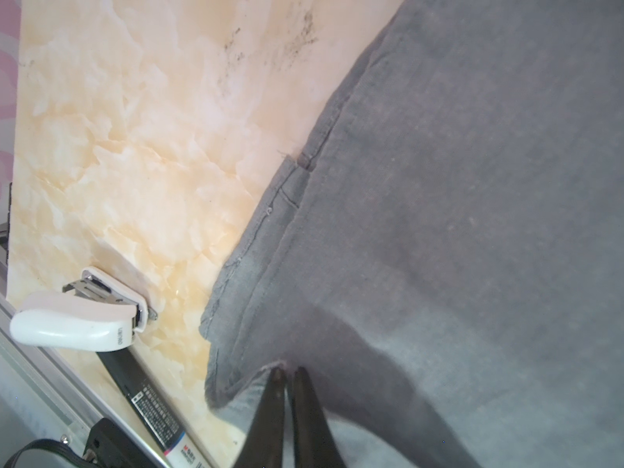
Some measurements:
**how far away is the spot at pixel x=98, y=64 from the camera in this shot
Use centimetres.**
12.9

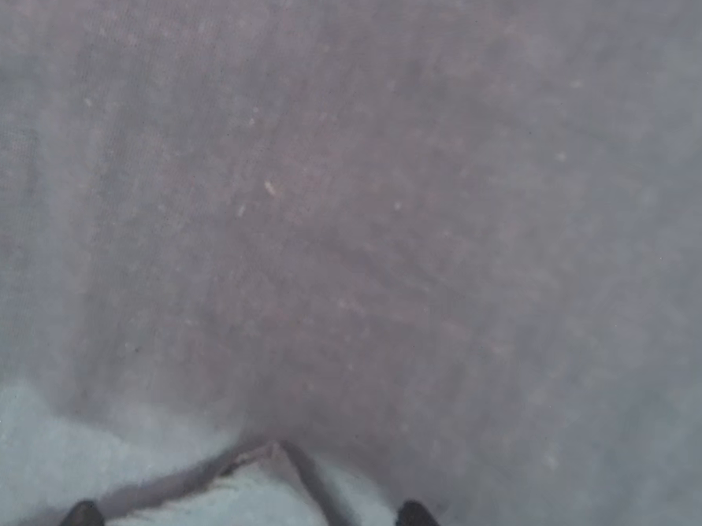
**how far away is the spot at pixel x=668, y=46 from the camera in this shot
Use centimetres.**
8.2

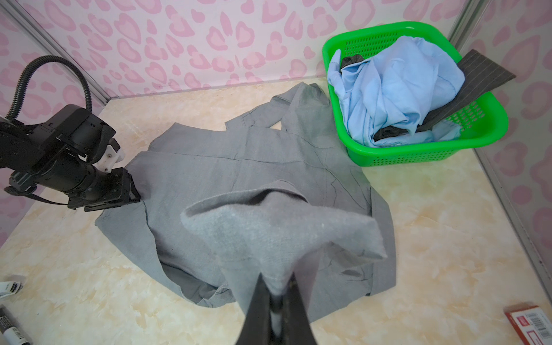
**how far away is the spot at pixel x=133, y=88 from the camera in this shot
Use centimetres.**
75.0

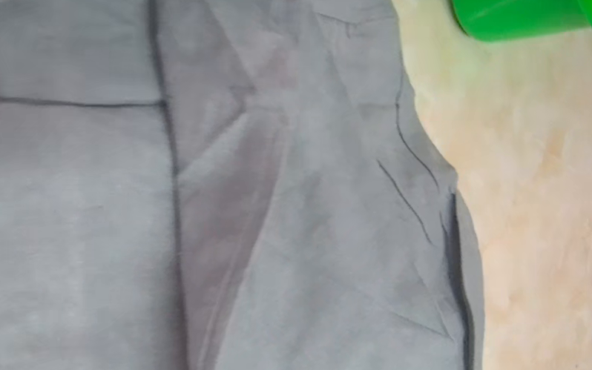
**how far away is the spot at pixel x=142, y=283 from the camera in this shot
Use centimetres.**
23.2

